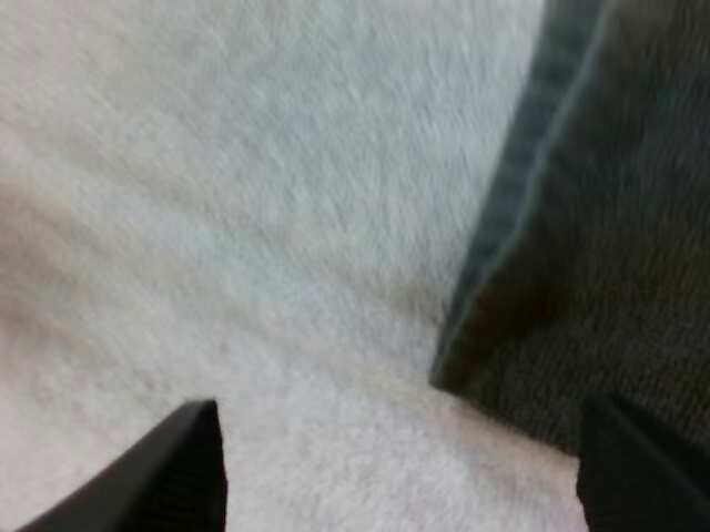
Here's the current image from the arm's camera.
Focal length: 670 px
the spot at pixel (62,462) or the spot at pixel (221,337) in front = the spot at pixel (221,337)
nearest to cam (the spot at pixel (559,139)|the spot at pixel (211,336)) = the spot at pixel (559,139)
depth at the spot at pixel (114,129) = 0.246 m
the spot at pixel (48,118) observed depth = 0.260 m
